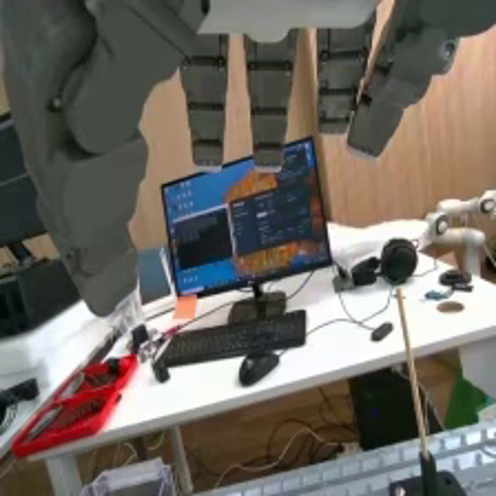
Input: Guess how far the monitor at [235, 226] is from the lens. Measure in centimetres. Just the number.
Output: 102.5
